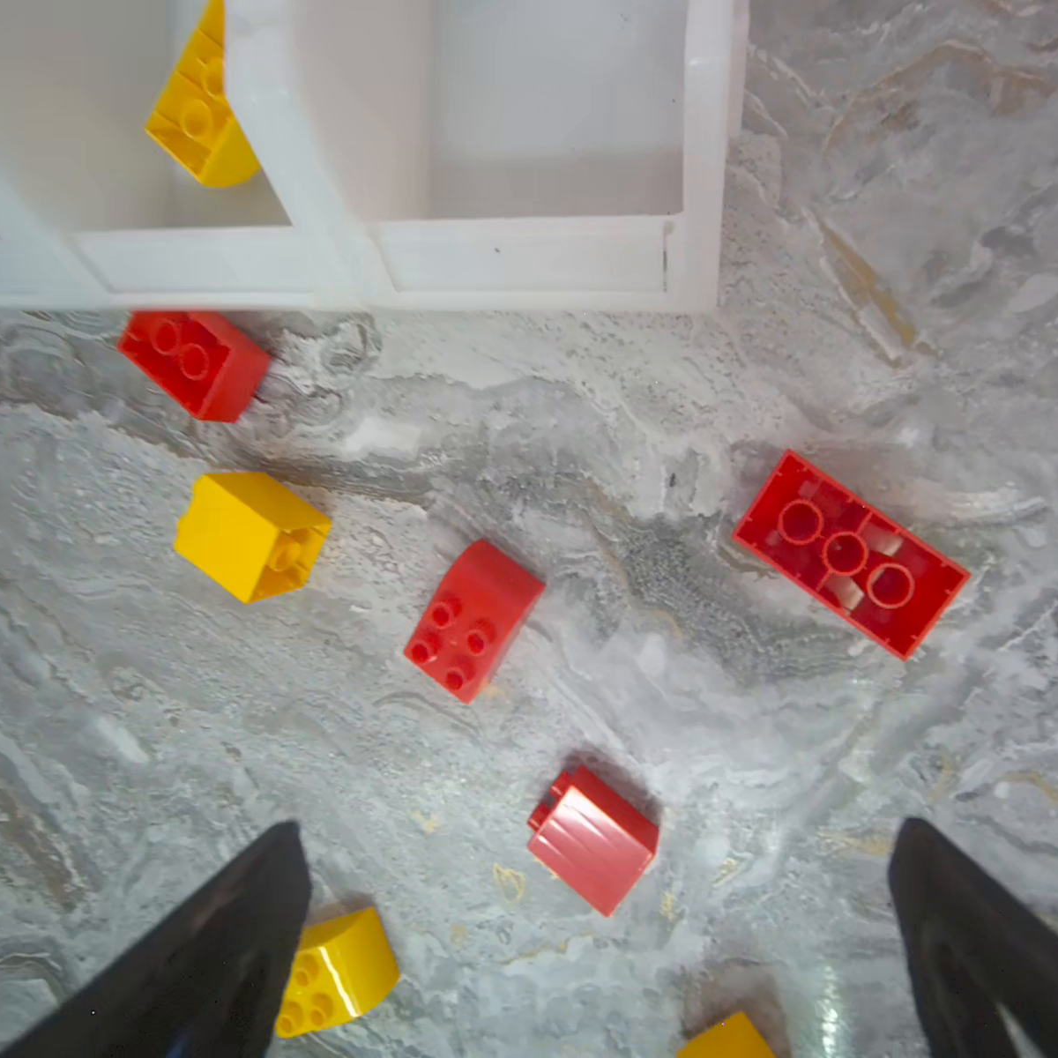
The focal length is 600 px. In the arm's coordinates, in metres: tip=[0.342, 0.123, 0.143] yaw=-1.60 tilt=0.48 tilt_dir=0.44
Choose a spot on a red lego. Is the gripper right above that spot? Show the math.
Red lego: at (815, 531)
Spot straight below the gripper: (668, 644)
Offset right in the image ≈ 0.048 m
Offset up in the image ≈ 0.041 m
Image right, in the arm's axes = (cos(yaw), sin(yaw)) = (cos(-1.60), sin(-1.60)) = (-0.029, -1.000)
Image up, in the arm's axes = (-sin(yaw), cos(yaw)) = (1.000, -0.029)
Move = offset right × image right + offset up × image up = 0.048 × (-0.029, -1.000) + 0.041 × (1.000, -0.029) = (0.040, -0.049) m
New position = tip + move = (0.342, 0.123) + (0.040, -0.049) = (0.382, 0.074) m
Distance to move = √(0.040² + (-0.049)²) = 0.063 m
Lined up (within 0.02 m)? 0.063 ≥ 0.02, so no
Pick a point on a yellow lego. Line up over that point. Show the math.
Yellow lego: at (250, 531)
Spot straight below the gripper: (668, 644)
Offset right in the image ≈ -0.153 m
Offset up in the image ≈ 0.041 m
Image right, in the arm's axes = (cos(yaw), sin(yaw)) = (cos(-1.60), sin(-1.60)) = (-0.029, -1.000)
Image up, in the arm's axes = (-sin(yaw), cos(yaw)) = (1.000, -0.029)
Move = offset right × image right + offset up × image up = -0.153 × (-0.029, -1.000) + 0.041 × (1.000, -0.029) = (0.045, 0.152) m
New position = tip + move = (0.342, 0.123) + (0.045, 0.152) = (0.387, 0.275) m
Distance to move = √(0.045² + 0.152²) = 0.159 m
Lined up before the move (within 0.02 m)? 0.159 ≥ 0.02, so no
